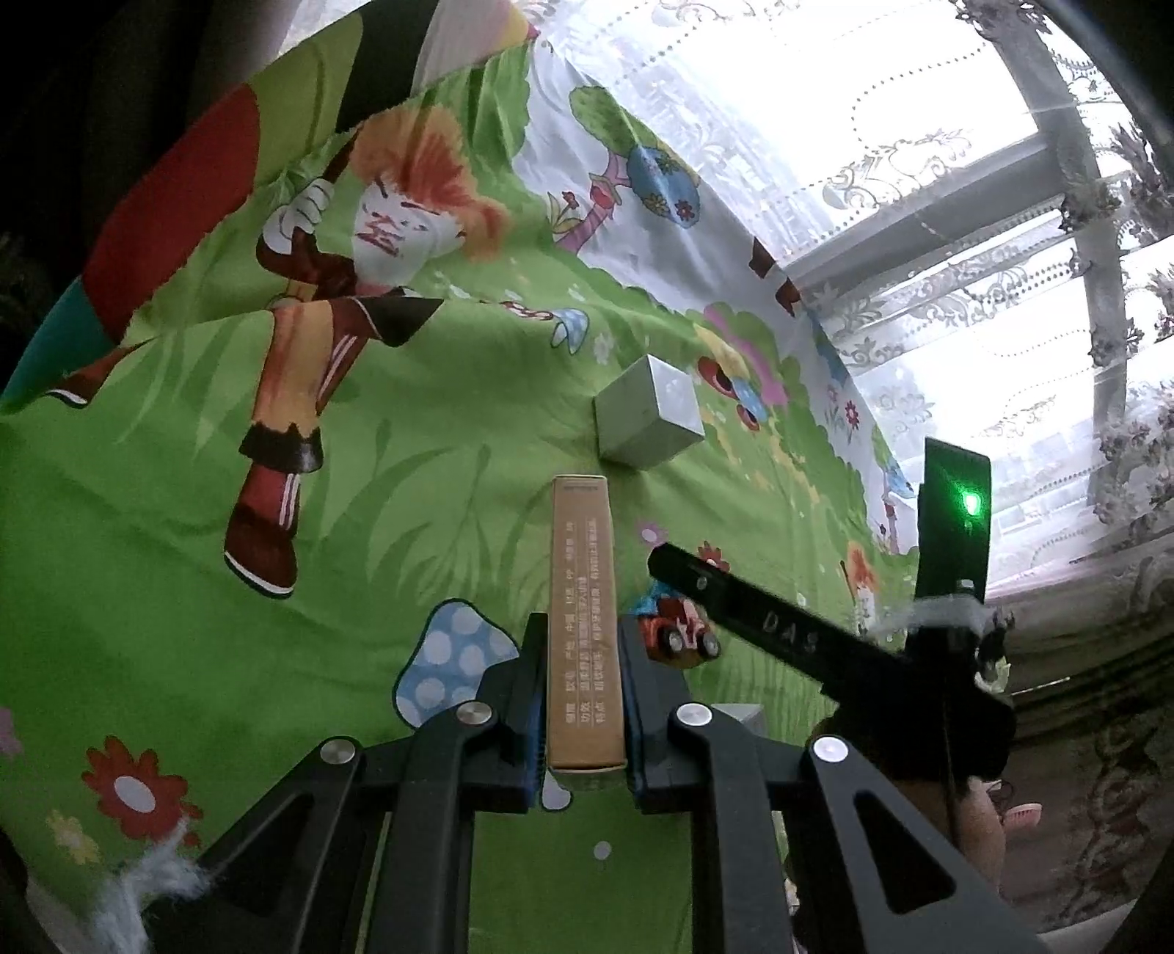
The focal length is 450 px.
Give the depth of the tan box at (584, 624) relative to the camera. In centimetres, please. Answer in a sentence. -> The camera sees the tan box at (584, 624) at a depth of 9.5 cm.
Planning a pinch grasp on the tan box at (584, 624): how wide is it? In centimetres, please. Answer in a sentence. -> In reality, the tan box at (584, 624) is 1.5 cm wide.
